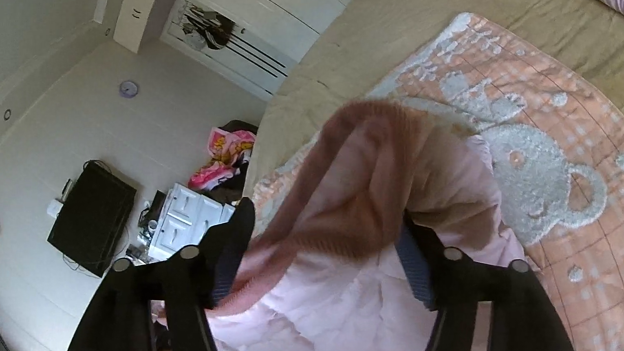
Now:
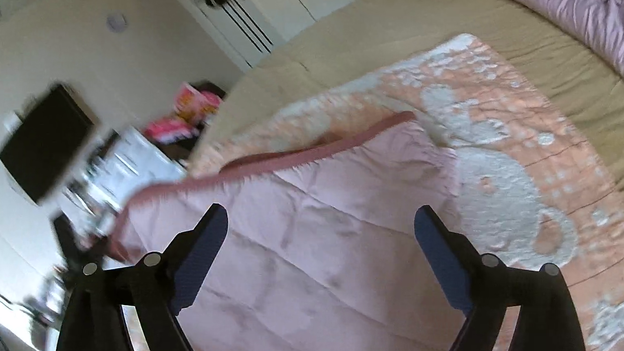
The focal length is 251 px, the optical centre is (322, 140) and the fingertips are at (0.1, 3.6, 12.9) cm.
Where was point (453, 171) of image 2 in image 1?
[483, 155]
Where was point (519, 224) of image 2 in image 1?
[552, 187]
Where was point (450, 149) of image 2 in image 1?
[477, 134]
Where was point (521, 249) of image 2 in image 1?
[559, 210]
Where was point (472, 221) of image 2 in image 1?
[510, 196]
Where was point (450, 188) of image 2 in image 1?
[484, 171]
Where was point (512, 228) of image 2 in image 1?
[547, 193]
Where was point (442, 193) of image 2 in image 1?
[478, 178]
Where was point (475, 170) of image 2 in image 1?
[504, 147]
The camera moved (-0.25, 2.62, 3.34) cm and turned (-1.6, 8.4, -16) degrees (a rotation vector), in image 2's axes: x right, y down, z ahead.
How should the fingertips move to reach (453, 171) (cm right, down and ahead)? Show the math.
Match in image 1: (483, 155)
Lens distortion: too large to triangulate
Estimated depth ≈ 28.6 cm
Right of the camera ≈ 16.7 cm
Down from the camera ≈ 4.0 cm
From the fingertips = (right, down, depth) - fingertips = (16.7, 4.0, 28.6) - (0.1, 3.6, 12.9) = (16.6, 0.4, 15.7) cm
Would the fingertips close on that exact spot? no
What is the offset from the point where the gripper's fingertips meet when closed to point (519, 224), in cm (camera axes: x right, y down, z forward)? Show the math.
Match in image 1: (552, 187)
Lens distortion: too large to triangulate
Estimated depth ≈ 19.8 cm
Right of the camera ≈ 21.5 cm
Down from the camera ≈ 9.1 cm
From the fingertips = (right, down, depth) - fingertips = (21.5, 9.1, 19.8) - (0.1, 3.6, 12.9) = (21.4, 5.5, 6.9) cm
Would the fingertips close on that exact spot? no
